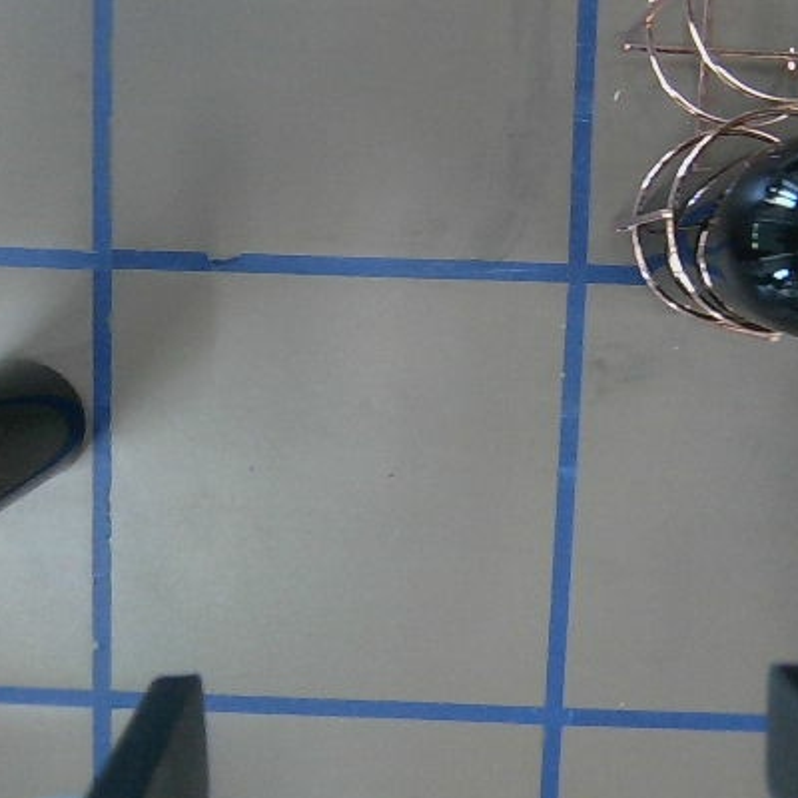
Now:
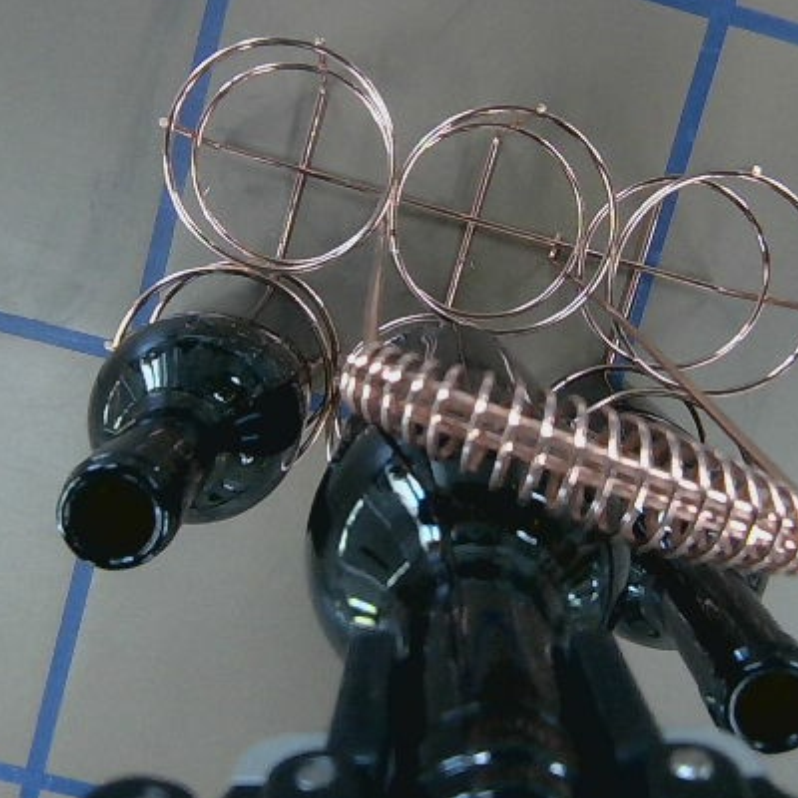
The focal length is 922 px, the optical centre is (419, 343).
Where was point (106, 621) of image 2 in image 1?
[594, 543]
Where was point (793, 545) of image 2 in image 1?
out of view
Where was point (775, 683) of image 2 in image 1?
out of view
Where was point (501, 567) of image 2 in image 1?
moved
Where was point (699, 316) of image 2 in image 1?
out of view
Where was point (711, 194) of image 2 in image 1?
out of view
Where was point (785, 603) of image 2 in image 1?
out of view
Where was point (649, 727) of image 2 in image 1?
on the gripper
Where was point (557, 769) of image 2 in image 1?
on the gripper
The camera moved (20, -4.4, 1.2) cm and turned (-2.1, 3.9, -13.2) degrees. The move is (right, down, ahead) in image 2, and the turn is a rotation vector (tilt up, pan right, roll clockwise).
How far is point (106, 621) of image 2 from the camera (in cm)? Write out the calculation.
Match in image 1: (594, 543)
Lens distortion: small
Corrected for the turn = (594, 543) rotated by (2.1, -3.9, 13.2) degrees = (484, 533)
Shift in x = 484 − 106 = 378 px
Pixels from centre = 484 − 419 = 65 px
Depth = (focal length × move right − pixels from centre × move ahead) ÷ shift = (922 × 20 − 65 × 1.2) ÷ 378 = (18440 − 78) ÷ 378 = 18362 ÷ 378 = 48.6 cm
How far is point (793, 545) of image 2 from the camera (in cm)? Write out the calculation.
Match in image 1: out of view, so can't triangulate
Estimated depth ≈ 15.5 cm
